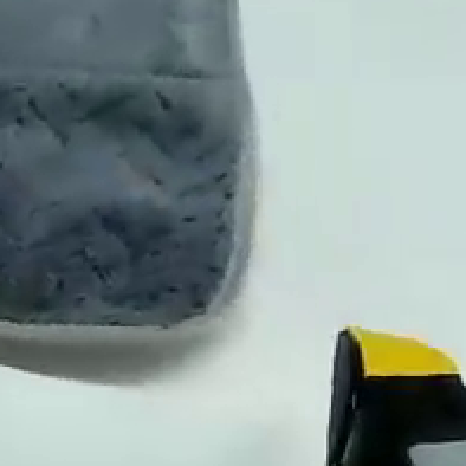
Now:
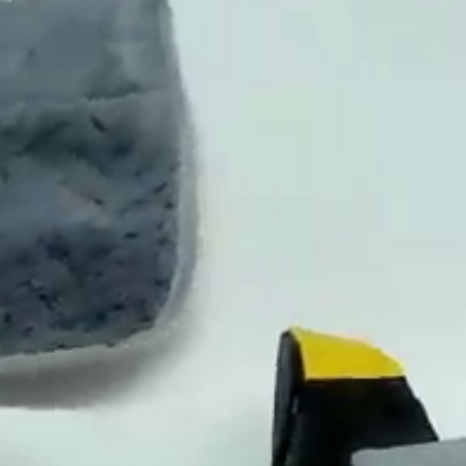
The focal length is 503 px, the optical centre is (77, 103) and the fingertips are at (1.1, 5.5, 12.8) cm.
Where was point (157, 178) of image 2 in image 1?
[218, 166]
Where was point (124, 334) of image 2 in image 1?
[176, 317]
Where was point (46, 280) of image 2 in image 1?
[100, 251]
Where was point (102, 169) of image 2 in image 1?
[165, 148]
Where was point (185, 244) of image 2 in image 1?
[241, 234]
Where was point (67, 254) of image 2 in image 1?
[124, 229]
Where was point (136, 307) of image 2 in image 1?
[189, 292]
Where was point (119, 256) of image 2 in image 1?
[176, 239]
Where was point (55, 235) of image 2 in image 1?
[112, 208]
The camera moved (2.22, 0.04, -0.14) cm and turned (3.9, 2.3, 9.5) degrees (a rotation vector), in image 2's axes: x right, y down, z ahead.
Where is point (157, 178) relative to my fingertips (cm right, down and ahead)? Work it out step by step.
In image 1: (218, 166)
Lens distortion: too large to triangulate
Estimated depth ≈ 20.1 cm
Right of the camera = (x - centre x) · depth / focal length = (157 - 77) · 20.1 / 503 = 3.2 cm
Down from the camera = (y - centre y) · depth / focal length = (178 - 103) · 20.1 / 503 = 3.0 cm
Offset = (right, down, depth) - fingertips = (3.2, 3.0, 20.1) - (1.1, 5.5, 12.8) = (2.1, -2.5, 7.3) cm
Between the fingers? no
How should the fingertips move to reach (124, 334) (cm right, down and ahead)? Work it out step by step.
In image 1: (176, 317)
Lens distortion: too large to triangulate
Estimated depth ≈ 14.2 cm
Right of the camera ≈ 1.4 cm
Down from the camera ≈ 7.1 cm
Offset = (right, down, depth) - fingertips = (1.4, 7.1, 14.2) - (1.1, 5.5, 12.8) = (0.3, 1.6, 1.4) cm
Between the fingers? maybe
